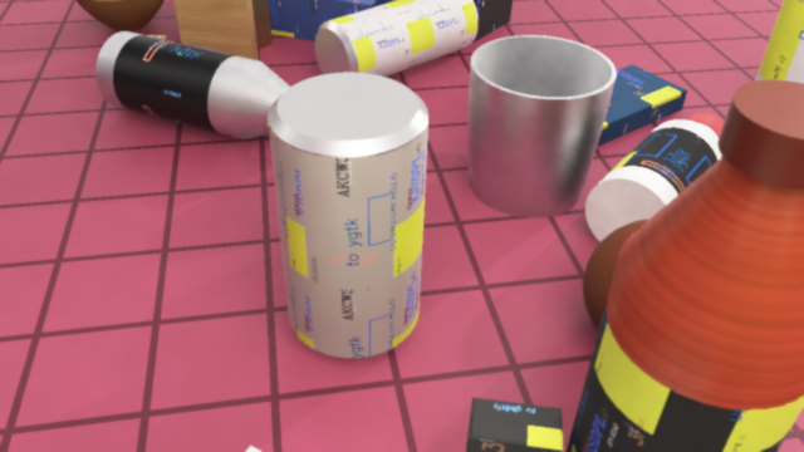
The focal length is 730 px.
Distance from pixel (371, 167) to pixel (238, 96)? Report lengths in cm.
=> 22.0 centimetres.
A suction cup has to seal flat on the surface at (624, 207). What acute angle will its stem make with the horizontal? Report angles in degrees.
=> 0 deg.
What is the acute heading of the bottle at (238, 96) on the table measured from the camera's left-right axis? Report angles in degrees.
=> 23 deg.
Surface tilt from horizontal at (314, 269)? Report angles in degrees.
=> 90 deg.
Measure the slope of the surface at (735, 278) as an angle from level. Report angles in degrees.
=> 64 deg.
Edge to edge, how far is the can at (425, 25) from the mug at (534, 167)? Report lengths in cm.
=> 8.4 centimetres.
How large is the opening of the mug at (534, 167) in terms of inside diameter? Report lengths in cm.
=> 7.8 centimetres.
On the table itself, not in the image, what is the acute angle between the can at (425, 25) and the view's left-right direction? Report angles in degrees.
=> 41 deg.
